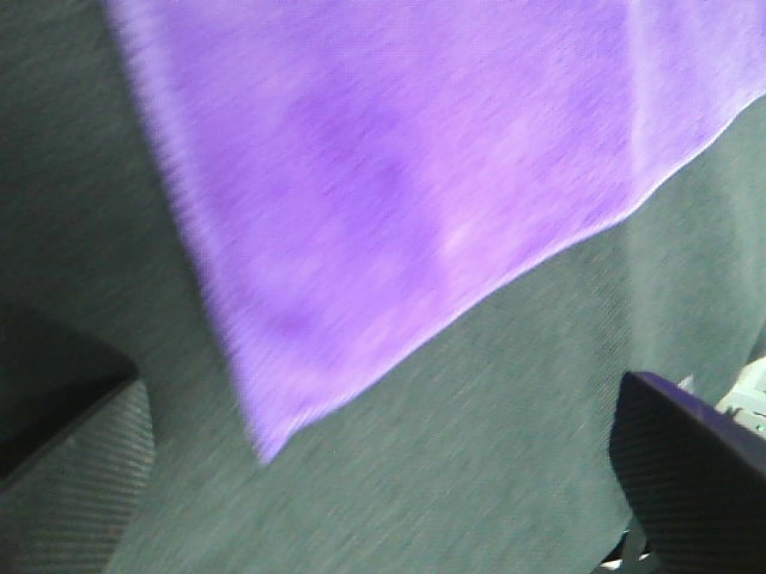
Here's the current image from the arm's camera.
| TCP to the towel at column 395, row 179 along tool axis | 0.048 m |
